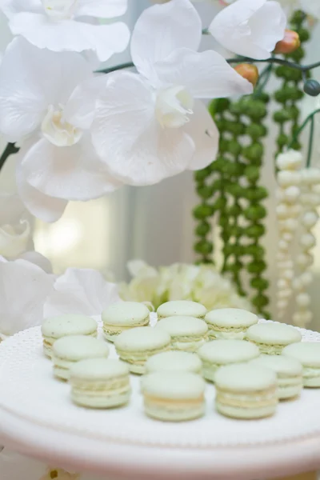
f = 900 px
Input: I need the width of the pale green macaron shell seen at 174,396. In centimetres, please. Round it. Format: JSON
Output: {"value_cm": 4}
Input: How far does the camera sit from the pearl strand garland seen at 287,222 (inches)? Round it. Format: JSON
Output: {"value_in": 37}
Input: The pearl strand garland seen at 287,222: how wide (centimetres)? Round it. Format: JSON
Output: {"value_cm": 2}
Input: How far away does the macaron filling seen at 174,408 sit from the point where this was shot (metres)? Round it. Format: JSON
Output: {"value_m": 0.57}
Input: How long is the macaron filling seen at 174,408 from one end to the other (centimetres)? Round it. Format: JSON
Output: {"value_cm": 4}
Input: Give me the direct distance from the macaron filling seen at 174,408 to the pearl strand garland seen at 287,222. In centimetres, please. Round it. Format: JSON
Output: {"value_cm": 41}
